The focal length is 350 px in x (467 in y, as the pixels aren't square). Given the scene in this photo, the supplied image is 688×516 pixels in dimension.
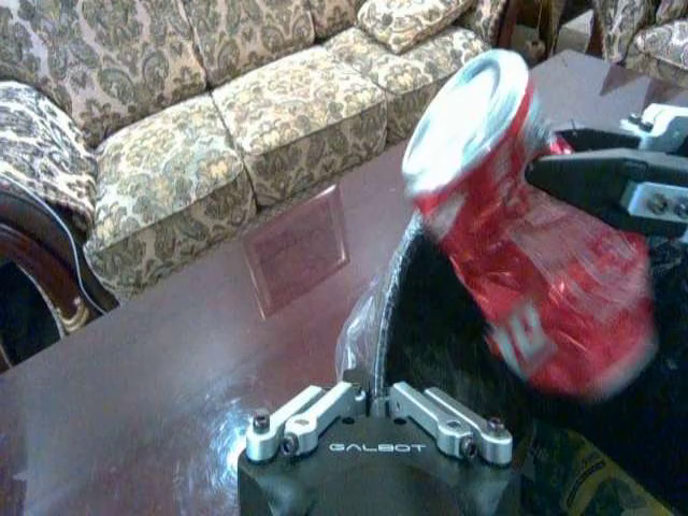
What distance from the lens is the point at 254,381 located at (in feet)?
2.037

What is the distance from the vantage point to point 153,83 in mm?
1446

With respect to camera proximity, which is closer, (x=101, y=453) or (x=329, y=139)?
(x=101, y=453)

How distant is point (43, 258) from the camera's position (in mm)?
1027

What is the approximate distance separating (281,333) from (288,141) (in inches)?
26.71

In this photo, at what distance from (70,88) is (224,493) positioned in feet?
4.680

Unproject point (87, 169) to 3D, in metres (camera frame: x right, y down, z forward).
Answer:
(-0.953, -0.247, 1.260)

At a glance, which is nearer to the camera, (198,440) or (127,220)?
(198,440)

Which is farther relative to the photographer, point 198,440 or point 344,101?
point 344,101

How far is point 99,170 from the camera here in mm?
1277

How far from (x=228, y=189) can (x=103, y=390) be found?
25.10 inches

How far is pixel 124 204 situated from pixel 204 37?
2.309 feet

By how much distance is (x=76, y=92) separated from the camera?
134.6cm

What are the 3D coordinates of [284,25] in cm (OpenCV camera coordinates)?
(-29.9, -81.1, 160.3)

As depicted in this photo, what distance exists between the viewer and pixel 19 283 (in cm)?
109.3

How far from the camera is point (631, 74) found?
102.8 centimetres

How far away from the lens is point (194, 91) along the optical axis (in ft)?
4.990

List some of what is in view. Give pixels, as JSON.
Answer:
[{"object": "bin", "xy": [581, 473]}]
